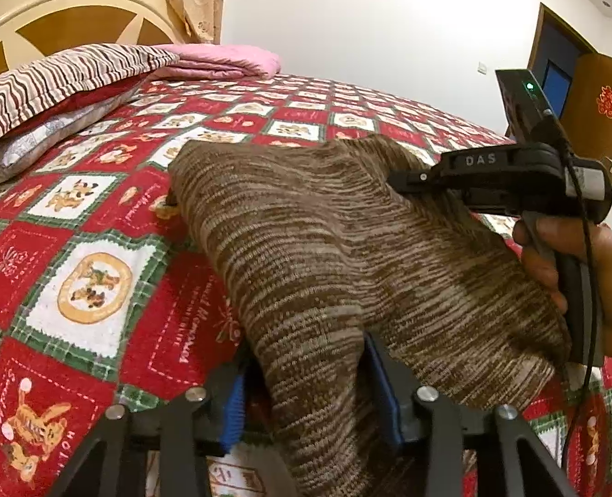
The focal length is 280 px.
Tell me how far into the scene the folded pink cloth at 230,61 sits, measured from the camera. (in cm)
Answer:
77.5 centimeters.
Which is at less depth: the spot at pixel 118,128 or the knit at 327,251?
Answer:
The knit at 327,251.
Figure out whether the bed at 88,279 or the spot at pixel 249,473 is nearer the camera.
Answer:
The spot at pixel 249,473.
What is the direct line distance between the knit at 327,251 and the folded pink cloth at 230,61? (in cm)
Answer:
96.1 centimeters.
